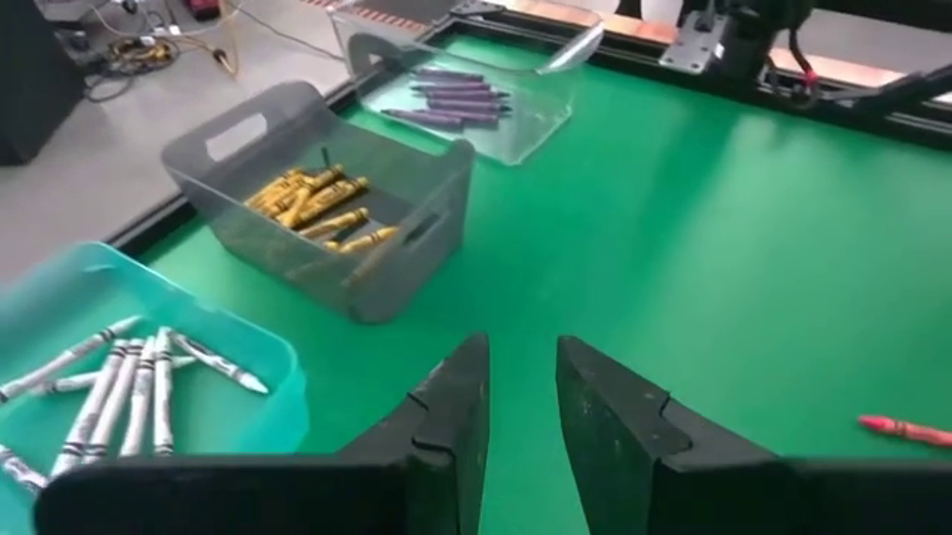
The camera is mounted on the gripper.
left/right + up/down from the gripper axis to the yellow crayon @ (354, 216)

11 centimeters left, then 4 centimeters down.

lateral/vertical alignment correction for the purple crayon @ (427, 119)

7 centimeters left, then 3 centimeters up.

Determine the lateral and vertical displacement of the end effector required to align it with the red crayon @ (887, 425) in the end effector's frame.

24 centimeters right, then 13 centimeters down.

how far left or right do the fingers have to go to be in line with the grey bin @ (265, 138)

19 centimeters left.

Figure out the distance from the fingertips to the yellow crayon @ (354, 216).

32 centimeters.

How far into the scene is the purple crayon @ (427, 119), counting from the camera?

50 centimeters.

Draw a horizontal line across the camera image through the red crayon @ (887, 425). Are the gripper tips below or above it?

Above.

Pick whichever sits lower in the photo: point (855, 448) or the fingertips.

Point (855, 448).

